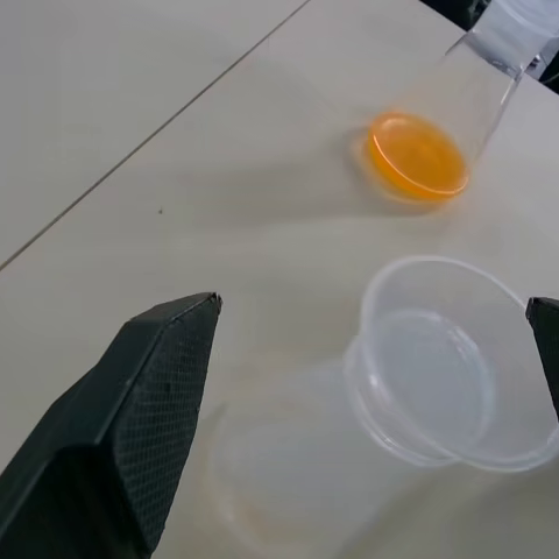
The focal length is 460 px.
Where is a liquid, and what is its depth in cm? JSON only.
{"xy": [416, 156], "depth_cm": 38.5}
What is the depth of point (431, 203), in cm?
36.5
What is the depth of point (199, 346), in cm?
9.0
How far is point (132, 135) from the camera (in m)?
0.286
